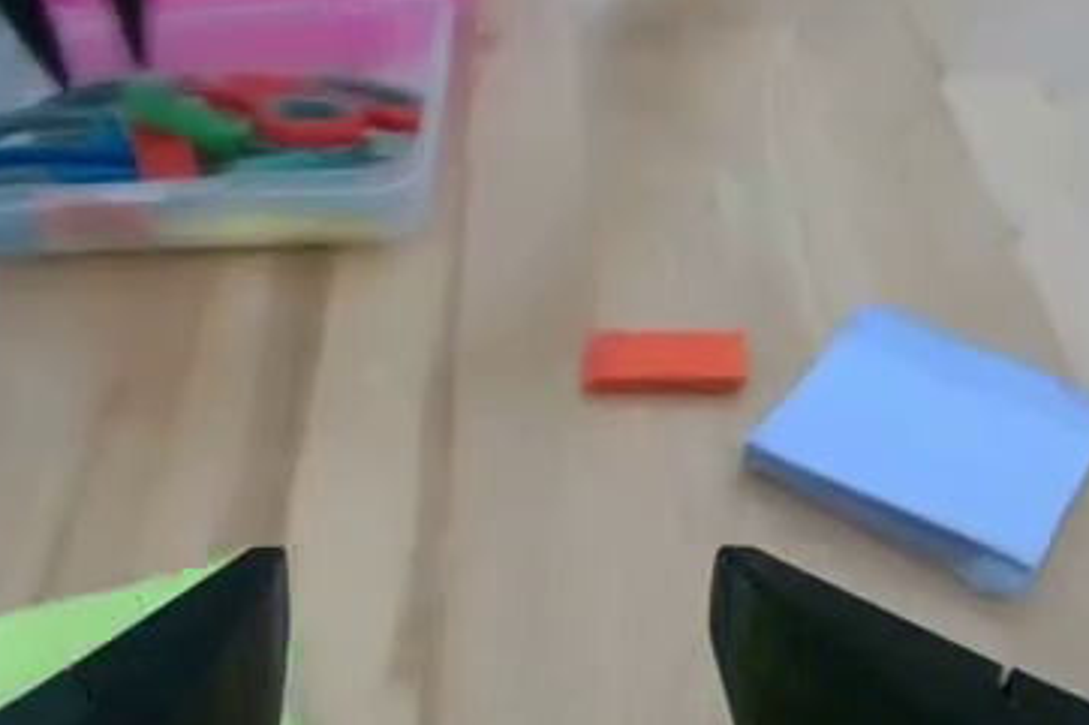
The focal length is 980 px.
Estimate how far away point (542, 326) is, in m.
0.330
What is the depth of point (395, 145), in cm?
38.0
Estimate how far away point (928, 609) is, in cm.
24.8
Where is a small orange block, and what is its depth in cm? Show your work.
Position in the image: (663, 362)
Endpoints: (585, 362), (747, 362)
Apparent size = 747 - 585 = 162 px
True size ≈ 4.9 cm
Depth = focal length · true size / apparent size = 980 · 4.9 / 162 = 29.6 cm
